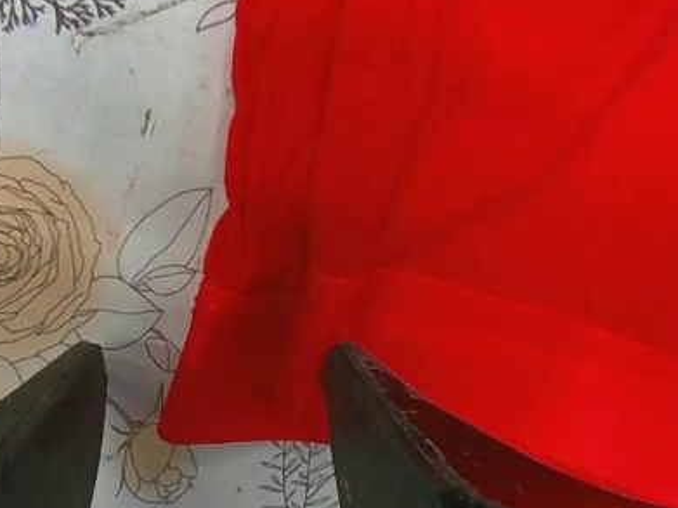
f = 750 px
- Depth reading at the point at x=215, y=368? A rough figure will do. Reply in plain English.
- The z-distance from the camera to the point at x=215, y=368 is 16 centimeters.
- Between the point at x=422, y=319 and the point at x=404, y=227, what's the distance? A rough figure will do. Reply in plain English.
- Measured point to point, the point at x=422, y=319 and the point at x=404, y=227 are 2 centimeters apart.
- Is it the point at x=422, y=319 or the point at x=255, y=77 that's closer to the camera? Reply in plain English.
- In the depth comparison of the point at x=422, y=319 and the point at x=255, y=77, the closer one is the point at x=255, y=77.
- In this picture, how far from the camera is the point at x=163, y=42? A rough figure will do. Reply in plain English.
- From the viewpoint of this photo, the point at x=163, y=42 is 14 centimeters away.
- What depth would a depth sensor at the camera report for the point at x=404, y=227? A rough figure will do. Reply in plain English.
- The camera is separated from the point at x=404, y=227 by 17 centimeters.
